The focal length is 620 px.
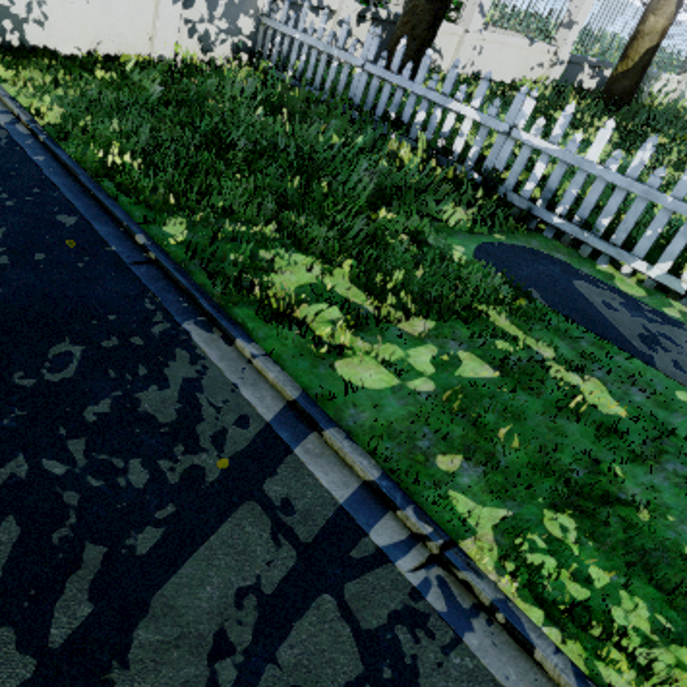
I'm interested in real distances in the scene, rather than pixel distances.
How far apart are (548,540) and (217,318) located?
2.19 meters

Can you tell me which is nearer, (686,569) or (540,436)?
(686,569)

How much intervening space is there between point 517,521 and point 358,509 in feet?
2.68

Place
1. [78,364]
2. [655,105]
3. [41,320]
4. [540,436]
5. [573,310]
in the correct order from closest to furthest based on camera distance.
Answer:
[78,364] → [41,320] → [540,436] → [573,310] → [655,105]

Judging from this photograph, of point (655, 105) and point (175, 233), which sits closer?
point (175, 233)

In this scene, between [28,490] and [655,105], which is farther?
[655,105]

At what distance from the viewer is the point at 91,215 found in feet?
15.0

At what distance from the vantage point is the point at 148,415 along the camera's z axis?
2.92m

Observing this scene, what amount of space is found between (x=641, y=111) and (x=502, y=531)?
1470 cm

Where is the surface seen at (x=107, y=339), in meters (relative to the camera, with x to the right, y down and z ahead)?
(-1.33, -0.02, 3.32)

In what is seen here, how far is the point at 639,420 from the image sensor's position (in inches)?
168

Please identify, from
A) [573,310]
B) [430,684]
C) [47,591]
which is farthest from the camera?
[573,310]

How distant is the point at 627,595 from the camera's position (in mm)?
2962

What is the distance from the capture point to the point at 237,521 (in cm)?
256

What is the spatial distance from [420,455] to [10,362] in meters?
2.18

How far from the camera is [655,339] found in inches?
215

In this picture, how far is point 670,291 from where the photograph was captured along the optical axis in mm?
6635

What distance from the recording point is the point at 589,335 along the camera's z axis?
5186 millimetres

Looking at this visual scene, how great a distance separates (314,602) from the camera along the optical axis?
2355 mm

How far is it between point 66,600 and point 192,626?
455 mm

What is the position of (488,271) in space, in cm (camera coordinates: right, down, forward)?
(121, -59, 574)

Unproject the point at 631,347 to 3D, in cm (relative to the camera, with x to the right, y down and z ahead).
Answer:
(214, 6, 519)

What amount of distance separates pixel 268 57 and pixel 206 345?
8.26m
